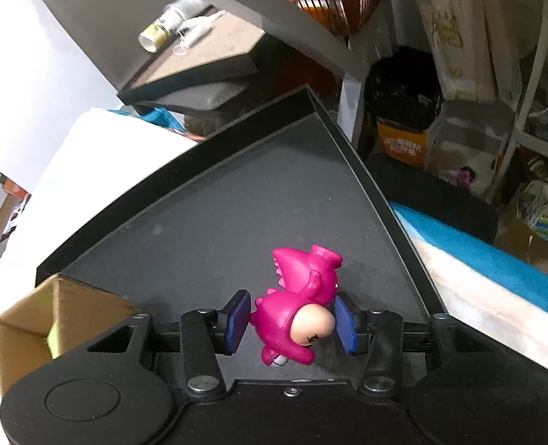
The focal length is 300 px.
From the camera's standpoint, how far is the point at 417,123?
476mm

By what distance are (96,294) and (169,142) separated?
0.664 feet

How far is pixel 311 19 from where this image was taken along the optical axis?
12.02 inches

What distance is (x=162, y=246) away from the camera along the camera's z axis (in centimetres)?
25.5

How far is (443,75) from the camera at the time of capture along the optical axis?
1.187 ft

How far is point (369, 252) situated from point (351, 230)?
0.020 metres

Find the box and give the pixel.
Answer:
[30, 321]

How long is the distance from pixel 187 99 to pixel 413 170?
0.380 meters

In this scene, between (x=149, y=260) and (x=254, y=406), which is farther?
(x=149, y=260)

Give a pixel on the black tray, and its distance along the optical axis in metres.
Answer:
(203, 217), 0.249 metres

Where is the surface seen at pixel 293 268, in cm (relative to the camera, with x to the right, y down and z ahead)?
(0.9, 2.1, 13.2)

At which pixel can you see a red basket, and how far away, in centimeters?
(336,0), 28.4 centimeters

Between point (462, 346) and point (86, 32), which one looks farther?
point (86, 32)

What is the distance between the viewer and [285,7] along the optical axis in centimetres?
26.6

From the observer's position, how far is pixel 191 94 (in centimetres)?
39.9

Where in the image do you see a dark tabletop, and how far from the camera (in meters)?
(263,181), 0.240 meters

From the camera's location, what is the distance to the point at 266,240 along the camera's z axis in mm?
218

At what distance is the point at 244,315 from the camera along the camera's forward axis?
117mm

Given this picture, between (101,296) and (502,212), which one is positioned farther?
(502,212)

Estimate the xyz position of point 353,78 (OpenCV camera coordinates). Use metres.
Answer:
(0.132, -0.247, 0.457)

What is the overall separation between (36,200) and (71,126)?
3.232 ft
